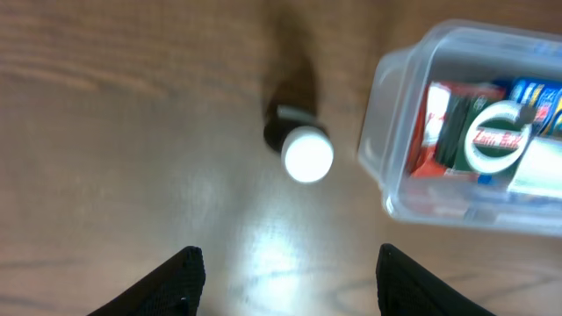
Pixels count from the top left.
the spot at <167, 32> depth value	9.7 in.
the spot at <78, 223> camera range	11.4 in.
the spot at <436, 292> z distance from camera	2.4 in.
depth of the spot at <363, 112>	11.1 in.
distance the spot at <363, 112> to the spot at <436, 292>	9.3 in.
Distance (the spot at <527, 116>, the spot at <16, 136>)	17.5 in.
